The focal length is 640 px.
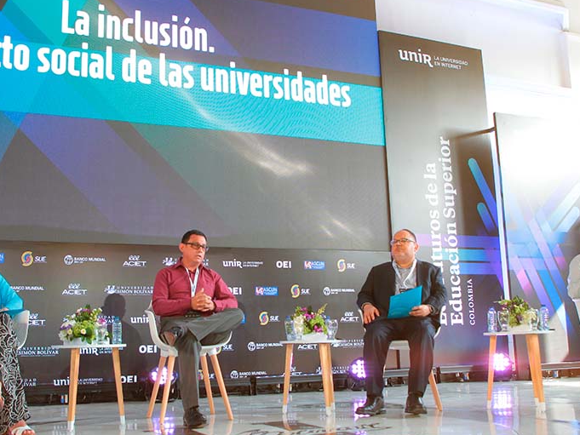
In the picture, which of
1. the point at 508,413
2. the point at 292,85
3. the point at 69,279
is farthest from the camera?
the point at 292,85

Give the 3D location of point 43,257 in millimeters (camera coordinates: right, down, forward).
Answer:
(-1964, 319, 5098)

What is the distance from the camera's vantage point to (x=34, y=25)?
5.38 metres

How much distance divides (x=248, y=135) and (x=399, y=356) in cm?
258

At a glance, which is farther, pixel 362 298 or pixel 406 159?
pixel 406 159

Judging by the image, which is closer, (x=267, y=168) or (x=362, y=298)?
(x=362, y=298)

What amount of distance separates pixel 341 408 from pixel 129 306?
2037 mm

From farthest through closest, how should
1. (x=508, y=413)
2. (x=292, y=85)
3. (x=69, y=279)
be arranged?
(x=292, y=85)
(x=69, y=279)
(x=508, y=413)

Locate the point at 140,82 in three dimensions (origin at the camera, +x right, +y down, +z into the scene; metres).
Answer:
(-1.31, -1.19, 5.65)

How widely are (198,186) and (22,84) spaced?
65.6 inches

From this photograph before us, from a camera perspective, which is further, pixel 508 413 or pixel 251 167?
pixel 251 167

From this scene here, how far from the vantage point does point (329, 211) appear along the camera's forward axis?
6.18 meters

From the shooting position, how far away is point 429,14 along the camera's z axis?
7561mm

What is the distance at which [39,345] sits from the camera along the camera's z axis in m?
4.96

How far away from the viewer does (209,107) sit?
5868 millimetres

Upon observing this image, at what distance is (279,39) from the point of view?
20.7ft

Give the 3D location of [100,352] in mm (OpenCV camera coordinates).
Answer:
(-1512, 1083, 5123)

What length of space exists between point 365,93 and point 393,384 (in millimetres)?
2908

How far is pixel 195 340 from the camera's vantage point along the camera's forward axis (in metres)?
3.50

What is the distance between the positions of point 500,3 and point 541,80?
42.3 inches

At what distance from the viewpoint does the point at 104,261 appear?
5.26m

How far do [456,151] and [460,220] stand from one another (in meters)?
0.75

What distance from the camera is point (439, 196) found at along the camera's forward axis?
673 centimetres
